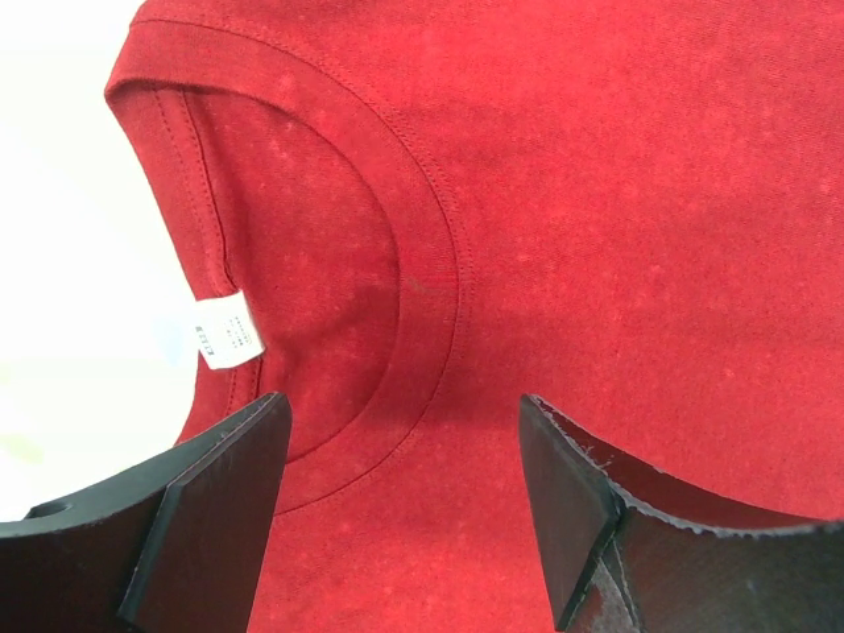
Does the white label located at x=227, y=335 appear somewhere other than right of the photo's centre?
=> yes
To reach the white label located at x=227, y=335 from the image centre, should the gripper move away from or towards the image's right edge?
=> away from
